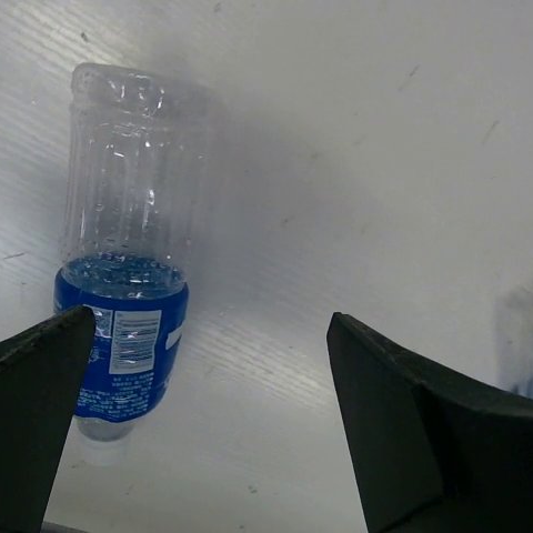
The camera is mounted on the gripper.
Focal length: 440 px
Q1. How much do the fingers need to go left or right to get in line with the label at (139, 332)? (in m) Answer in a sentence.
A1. I need to move sideways to line up with the label at (139, 332), and the move is 0.034 m left.

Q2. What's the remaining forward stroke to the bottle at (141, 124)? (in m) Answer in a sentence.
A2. Ignoring sideways offset, the bottle at (141, 124) is ahead of the fingertips along the approach axis by 0.117 m.

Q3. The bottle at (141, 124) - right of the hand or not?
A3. no

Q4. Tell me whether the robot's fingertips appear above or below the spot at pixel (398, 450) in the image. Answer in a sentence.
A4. In the image, the robot's fingertips are above the spot at pixel (398, 450).

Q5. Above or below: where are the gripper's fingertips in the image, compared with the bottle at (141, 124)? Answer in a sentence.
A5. The gripper's fingertips appear below the bottle at (141, 124) in the image.

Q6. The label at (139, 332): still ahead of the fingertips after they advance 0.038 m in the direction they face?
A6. no

